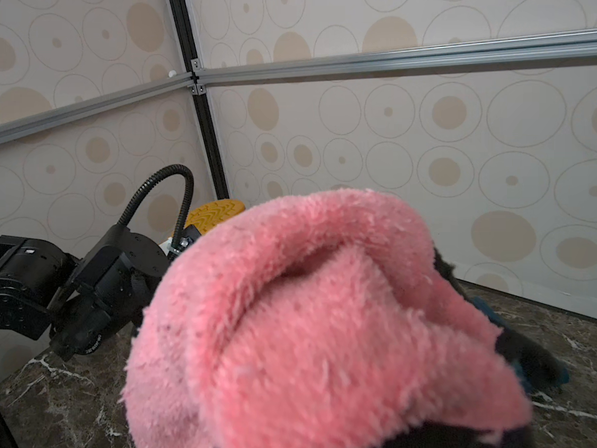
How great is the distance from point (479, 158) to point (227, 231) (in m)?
0.689

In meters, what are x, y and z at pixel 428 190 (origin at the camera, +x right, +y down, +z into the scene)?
(0.268, -0.066, 0.742)

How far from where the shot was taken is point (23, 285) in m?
0.278

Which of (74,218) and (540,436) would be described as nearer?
(540,436)

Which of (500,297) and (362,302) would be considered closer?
(362,302)

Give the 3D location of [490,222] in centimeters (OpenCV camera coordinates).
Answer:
(36.8, -0.4, 70.4)

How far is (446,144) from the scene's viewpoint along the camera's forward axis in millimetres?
678

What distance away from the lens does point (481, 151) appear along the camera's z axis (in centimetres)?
65.0

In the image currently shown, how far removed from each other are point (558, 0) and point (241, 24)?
1.950ft

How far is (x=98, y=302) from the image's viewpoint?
31.2 centimetres

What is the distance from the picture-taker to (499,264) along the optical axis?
0.733m

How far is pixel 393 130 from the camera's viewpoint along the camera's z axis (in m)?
0.721

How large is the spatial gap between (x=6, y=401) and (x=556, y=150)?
3.464ft

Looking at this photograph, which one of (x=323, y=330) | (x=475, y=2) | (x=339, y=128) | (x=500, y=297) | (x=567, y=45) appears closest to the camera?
(x=323, y=330)

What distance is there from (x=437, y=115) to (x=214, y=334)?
689mm

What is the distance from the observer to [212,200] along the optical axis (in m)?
1.107

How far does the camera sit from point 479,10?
21.62 inches

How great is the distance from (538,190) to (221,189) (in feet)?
2.683

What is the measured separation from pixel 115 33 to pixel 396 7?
0.623 meters

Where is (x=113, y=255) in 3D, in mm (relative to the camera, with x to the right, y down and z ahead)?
(-176, 28, 306)

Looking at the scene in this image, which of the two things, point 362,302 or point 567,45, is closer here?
point 362,302

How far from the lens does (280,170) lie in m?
0.946

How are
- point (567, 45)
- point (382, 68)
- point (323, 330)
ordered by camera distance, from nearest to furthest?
point (323, 330) → point (567, 45) → point (382, 68)
